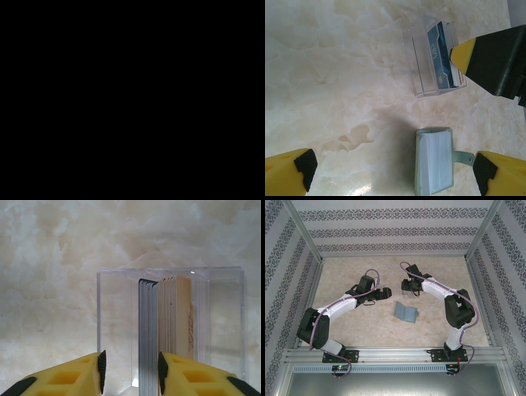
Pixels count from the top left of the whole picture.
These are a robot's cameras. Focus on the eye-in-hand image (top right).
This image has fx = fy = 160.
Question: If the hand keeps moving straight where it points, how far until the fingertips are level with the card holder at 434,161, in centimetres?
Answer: 11.8 centimetres

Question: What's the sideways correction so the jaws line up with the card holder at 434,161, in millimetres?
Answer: 65 millimetres to the right

